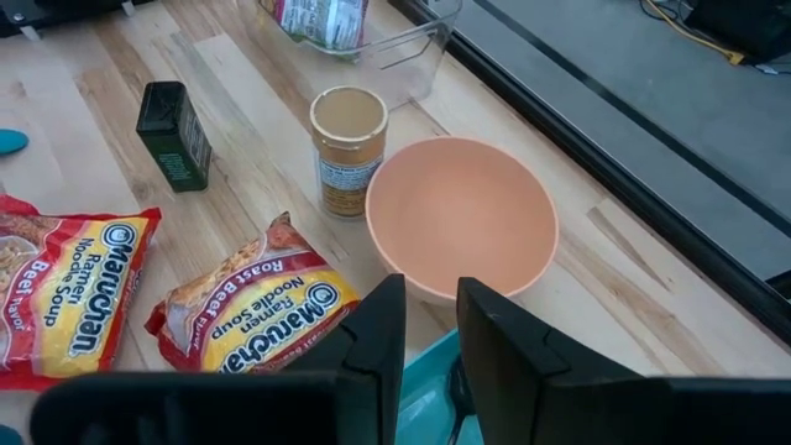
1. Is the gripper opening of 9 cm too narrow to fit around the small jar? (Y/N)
N
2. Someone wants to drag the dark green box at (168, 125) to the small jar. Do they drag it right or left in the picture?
right
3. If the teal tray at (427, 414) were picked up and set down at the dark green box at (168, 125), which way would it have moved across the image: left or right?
left
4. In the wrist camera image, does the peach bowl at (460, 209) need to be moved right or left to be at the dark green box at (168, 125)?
left
